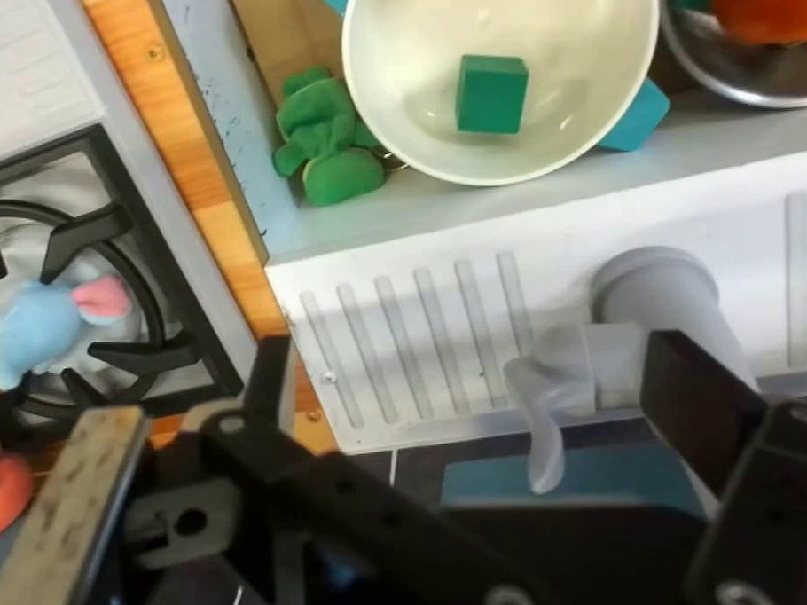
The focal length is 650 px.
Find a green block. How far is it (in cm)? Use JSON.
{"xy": [492, 95], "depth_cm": 30.4}
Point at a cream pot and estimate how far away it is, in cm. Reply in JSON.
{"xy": [410, 28], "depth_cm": 31.0}
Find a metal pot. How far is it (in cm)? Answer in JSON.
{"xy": [764, 99], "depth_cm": 26.7}
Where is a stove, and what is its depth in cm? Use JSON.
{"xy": [20, 65], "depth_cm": 25.0}
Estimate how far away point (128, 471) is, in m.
0.100
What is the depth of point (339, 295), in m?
0.295
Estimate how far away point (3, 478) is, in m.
0.325
